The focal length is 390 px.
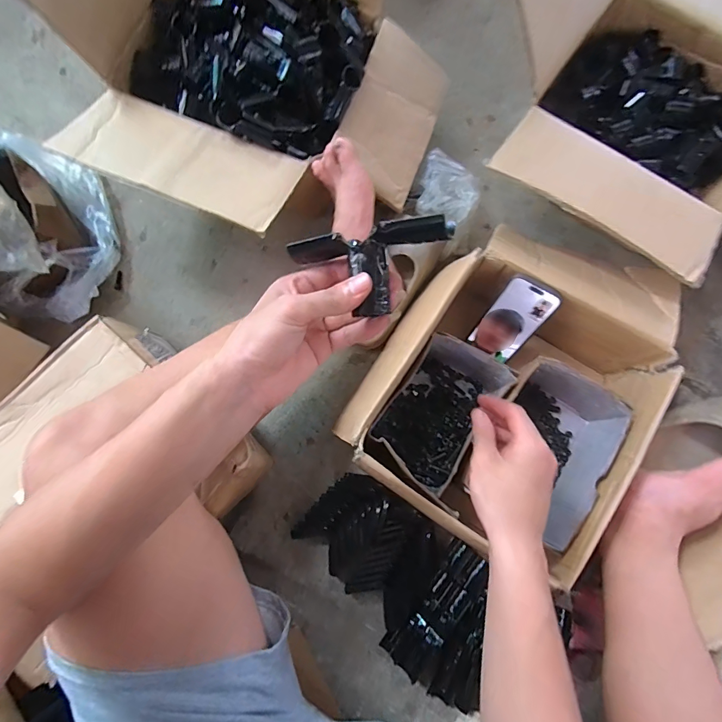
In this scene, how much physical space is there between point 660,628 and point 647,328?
13.35 inches

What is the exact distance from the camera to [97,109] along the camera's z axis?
0.516 m

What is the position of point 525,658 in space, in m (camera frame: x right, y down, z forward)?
(0.125, 0.226, 0.295)

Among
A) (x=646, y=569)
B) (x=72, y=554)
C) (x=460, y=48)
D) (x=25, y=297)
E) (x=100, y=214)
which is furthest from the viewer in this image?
(x=460, y=48)

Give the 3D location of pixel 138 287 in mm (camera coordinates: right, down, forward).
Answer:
(-361, -120, 632)

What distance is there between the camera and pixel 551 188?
510mm

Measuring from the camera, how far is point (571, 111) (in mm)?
656

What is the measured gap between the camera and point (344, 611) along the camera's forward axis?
54.2 centimetres

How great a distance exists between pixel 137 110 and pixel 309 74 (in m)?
0.242

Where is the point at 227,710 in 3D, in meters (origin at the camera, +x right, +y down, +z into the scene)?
(-0.132, 0.346, 0.384)

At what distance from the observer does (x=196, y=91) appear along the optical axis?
543 millimetres

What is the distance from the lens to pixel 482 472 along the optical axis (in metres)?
0.360

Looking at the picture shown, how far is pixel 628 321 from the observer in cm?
50.1

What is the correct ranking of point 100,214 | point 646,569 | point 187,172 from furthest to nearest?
point 100,214
point 187,172
point 646,569

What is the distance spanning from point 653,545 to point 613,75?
0.690 meters

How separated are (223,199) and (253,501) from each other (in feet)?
1.376

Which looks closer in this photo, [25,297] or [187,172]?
[187,172]

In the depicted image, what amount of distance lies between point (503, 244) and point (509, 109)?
36.9 cm

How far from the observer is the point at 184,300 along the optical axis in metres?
0.633

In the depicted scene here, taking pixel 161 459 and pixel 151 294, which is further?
pixel 151 294

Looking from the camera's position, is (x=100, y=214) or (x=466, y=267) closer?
(x=466, y=267)

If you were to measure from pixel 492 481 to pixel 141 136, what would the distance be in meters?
0.596

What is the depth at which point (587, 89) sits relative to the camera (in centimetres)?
61.5
